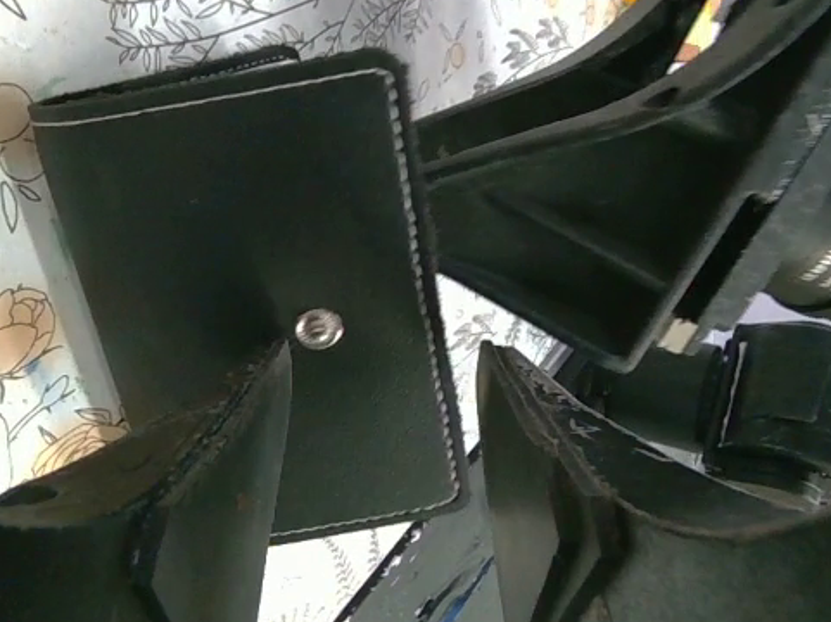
Query: How far do the arm's fingertips sit from the card holder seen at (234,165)? Don't use digits.
Result: Five centimetres
